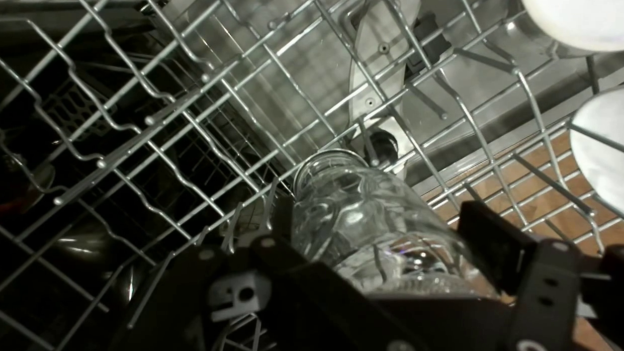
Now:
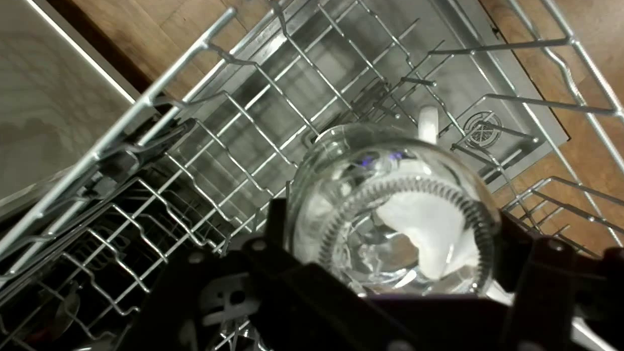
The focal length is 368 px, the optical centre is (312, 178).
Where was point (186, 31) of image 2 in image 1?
out of view
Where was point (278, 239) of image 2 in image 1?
on the gripper
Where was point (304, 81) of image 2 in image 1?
out of view
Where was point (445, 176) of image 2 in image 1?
moved
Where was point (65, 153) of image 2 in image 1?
out of view
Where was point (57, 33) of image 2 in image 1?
out of view
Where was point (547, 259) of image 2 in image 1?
on the gripper
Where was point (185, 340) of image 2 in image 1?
on the gripper
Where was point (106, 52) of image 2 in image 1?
out of view
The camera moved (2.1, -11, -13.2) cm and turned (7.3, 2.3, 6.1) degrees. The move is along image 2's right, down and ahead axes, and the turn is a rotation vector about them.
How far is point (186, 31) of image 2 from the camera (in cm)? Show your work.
Same point in image 1: out of view, so can't triangulate
Depth ≈ 89.8 cm
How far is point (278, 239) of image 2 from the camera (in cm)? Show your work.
Same point in image 1: it moves with the camera, so can't triangulate
Depth ≈ 12.7 cm
